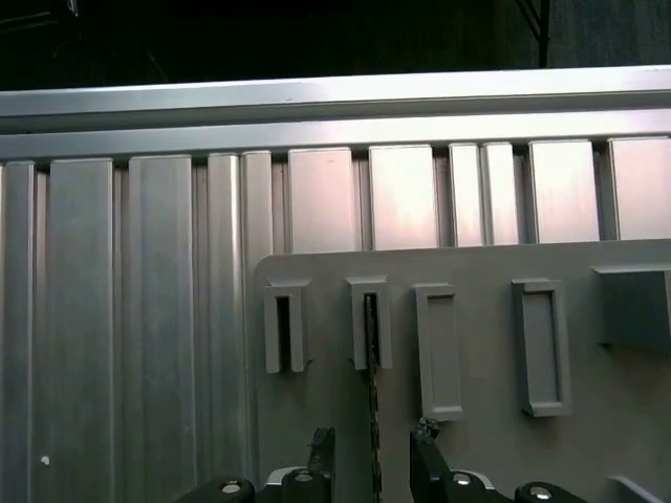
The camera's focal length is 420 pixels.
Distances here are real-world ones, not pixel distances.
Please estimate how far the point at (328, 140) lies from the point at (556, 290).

Approx. 12.4 cm

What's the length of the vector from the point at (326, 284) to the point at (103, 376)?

Approx. 11.5 cm

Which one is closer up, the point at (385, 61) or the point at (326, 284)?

The point at (326, 284)

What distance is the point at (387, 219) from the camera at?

Approx. 19.9 cm

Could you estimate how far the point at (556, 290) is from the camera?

Approx. 18.1 cm

